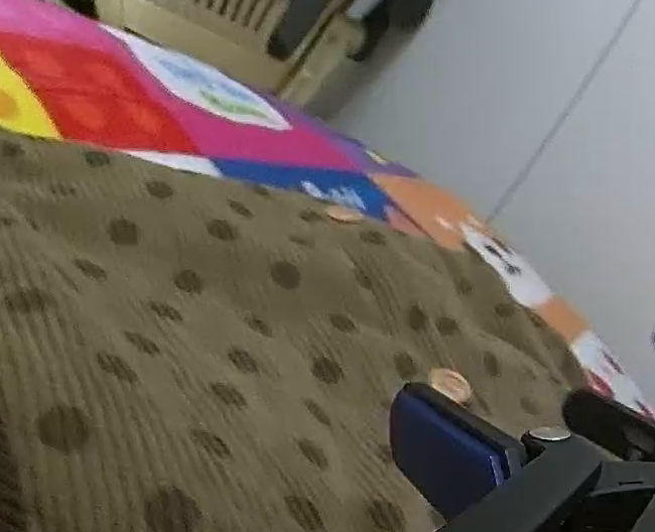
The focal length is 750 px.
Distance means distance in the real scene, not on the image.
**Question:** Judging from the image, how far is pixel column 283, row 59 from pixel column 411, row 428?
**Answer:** About 104.3 centimetres

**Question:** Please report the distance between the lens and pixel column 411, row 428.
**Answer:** About 13.1 centimetres

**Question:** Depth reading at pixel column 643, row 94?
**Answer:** About 84.5 centimetres

